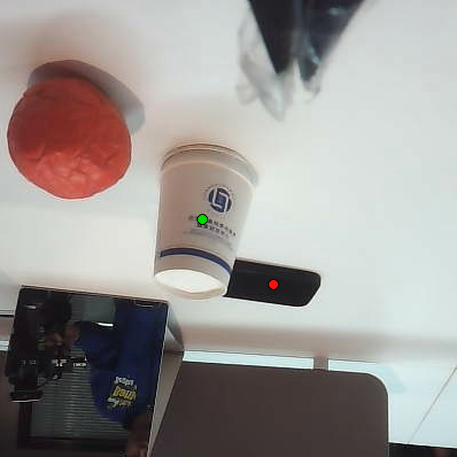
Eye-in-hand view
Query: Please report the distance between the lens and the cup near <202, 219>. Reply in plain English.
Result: The photo places the cup near <202, 219> at a depth of 36.3 centimeters.
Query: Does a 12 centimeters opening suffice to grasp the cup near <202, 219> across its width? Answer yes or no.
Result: Yes.
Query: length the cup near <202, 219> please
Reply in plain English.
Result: At its longest, the cup near <202, 219> measures roughly 11.4 centimeters.
